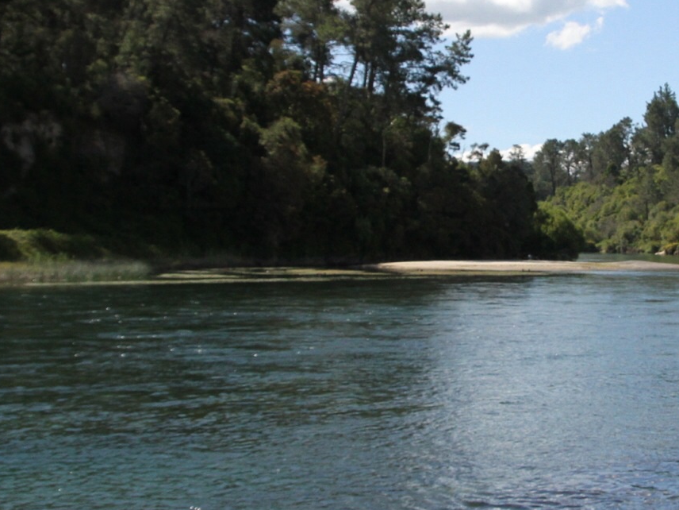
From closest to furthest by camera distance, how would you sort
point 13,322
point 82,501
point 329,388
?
1. point 82,501
2. point 329,388
3. point 13,322

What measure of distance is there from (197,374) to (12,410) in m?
6.20

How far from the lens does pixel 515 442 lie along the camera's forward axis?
21.0 meters

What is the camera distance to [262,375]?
30222 mm

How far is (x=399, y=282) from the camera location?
78005 mm

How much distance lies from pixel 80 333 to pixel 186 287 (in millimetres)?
26007

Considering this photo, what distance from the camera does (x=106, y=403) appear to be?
85.6ft

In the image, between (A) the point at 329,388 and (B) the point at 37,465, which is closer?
(B) the point at 37,465

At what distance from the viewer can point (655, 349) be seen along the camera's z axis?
1402 inches

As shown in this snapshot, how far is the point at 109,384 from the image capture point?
28.9 m

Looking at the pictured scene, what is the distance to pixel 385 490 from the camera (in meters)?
17.3

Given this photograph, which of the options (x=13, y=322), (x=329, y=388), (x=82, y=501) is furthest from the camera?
(x=13, y=322)

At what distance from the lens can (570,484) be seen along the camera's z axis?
1732 cm

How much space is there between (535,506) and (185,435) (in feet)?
27.9

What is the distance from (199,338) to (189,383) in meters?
10.4

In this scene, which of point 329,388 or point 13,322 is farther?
point 13,322

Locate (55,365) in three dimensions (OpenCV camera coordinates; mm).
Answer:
(-7689, 3062, 32172)

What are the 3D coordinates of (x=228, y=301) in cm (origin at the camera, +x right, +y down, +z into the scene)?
(-537, 234, 5671)

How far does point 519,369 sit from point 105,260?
55.4 m

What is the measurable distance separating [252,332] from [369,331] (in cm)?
438

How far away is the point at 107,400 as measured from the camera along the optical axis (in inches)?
1039

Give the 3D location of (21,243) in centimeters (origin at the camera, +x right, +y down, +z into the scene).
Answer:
(-2108, -91, 7860)
